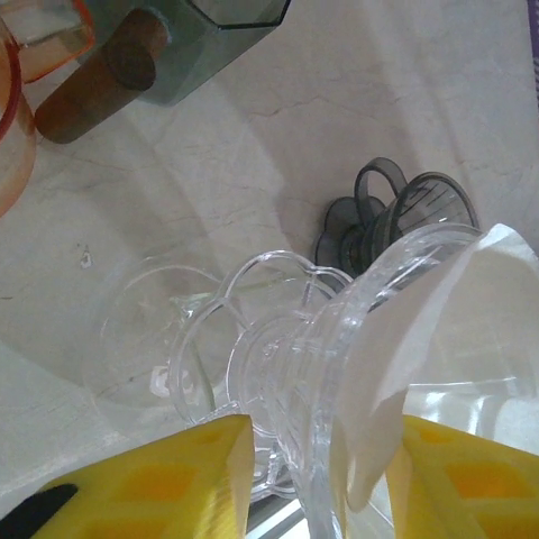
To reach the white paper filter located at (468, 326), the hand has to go right.
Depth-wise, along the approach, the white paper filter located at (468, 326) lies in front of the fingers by 6 cm.
